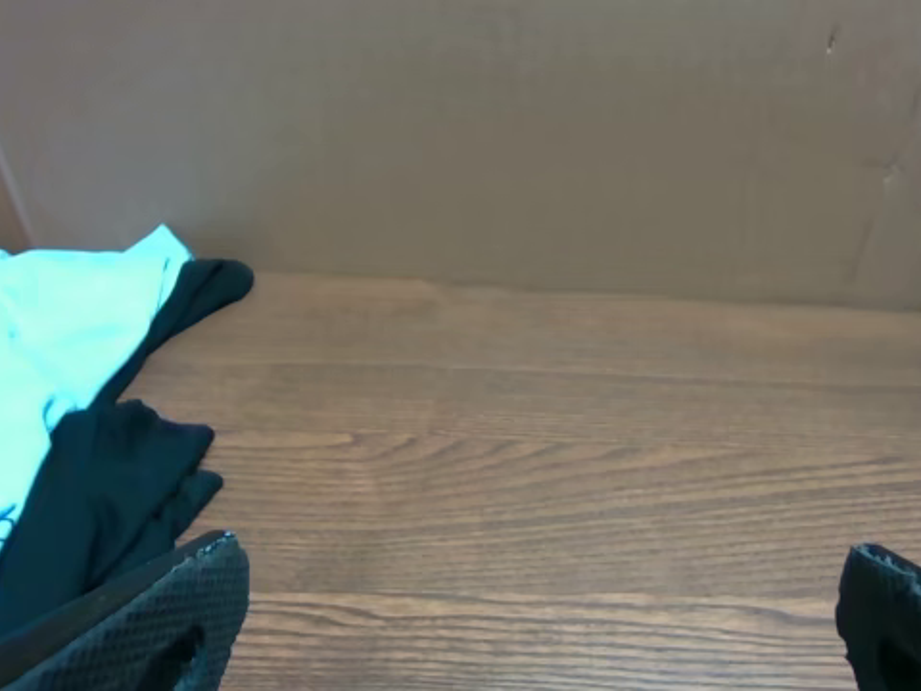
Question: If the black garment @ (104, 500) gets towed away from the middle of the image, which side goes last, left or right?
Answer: Right

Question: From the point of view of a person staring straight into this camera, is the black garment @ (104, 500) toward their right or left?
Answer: Right

